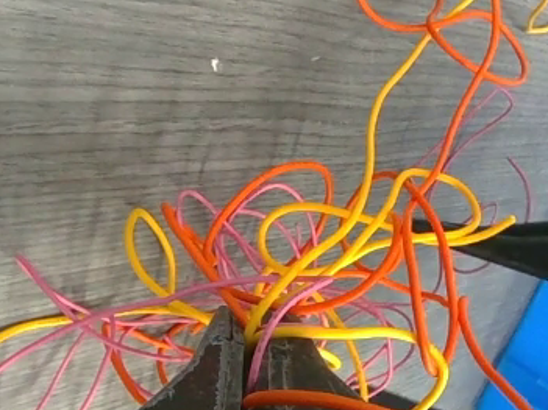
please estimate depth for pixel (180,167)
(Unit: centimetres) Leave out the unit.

17.6

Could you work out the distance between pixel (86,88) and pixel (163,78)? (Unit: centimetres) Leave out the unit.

2.0

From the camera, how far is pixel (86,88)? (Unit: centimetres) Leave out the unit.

14.7

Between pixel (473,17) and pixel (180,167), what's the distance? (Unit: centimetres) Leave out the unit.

12.9

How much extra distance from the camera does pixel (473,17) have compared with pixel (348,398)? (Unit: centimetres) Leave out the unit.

15.2

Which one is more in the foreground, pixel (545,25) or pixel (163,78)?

pixel (163,78)

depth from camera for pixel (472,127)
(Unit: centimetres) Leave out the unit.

28.0

